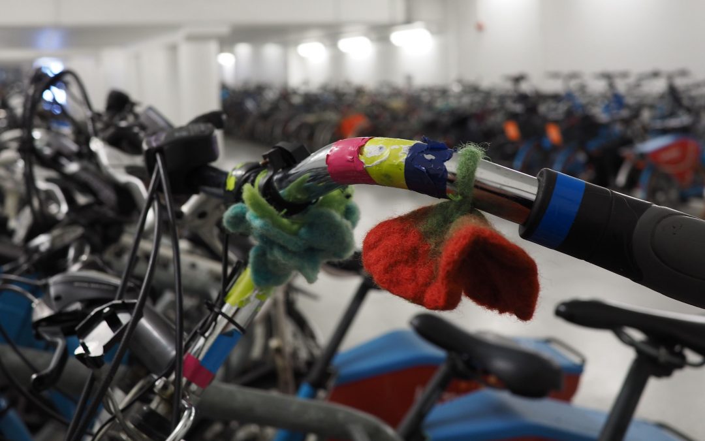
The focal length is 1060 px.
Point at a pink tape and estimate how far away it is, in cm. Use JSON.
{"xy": [347, 161], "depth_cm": 53.8}
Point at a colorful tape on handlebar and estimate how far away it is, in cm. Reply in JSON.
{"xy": [390, 163], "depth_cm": 51.7}
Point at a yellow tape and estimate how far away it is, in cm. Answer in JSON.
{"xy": [386, 160], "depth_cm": 51.9}
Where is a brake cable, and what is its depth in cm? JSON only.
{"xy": [177, 289], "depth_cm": 62.8}
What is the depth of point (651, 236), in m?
0.47
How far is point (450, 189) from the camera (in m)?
0.50
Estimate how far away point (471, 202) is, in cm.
50.3
